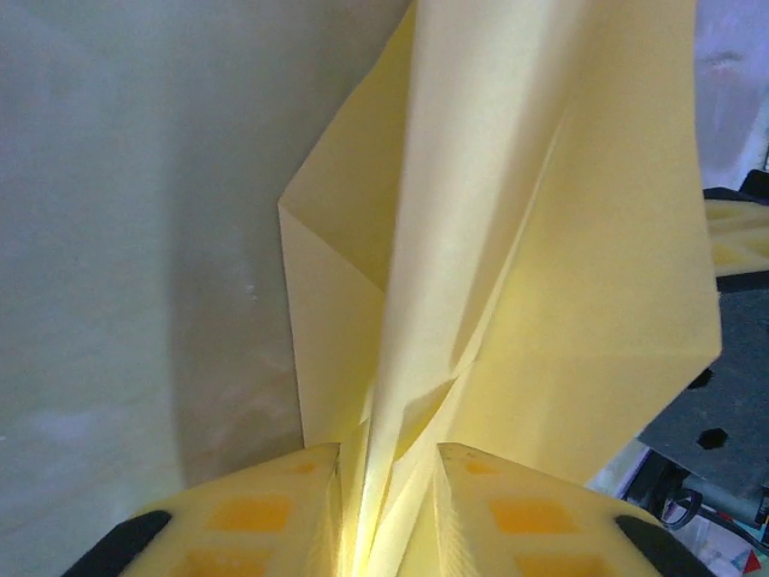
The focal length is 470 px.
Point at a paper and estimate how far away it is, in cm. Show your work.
Pixel: (522, 131)
Opposite edges: (289, 296), (710, 263)
Span in the image = sqrt((710 - 289)^2 + (296 - 263)^2) = 422 px
True span ≈ 7.8 cm
Distance from the camera = focal length * true span / span in the image = 470 * 7.8 / 422 = 8.7 cm
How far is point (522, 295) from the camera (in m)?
0.108
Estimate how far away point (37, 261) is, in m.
0.053
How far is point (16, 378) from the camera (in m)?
0.054
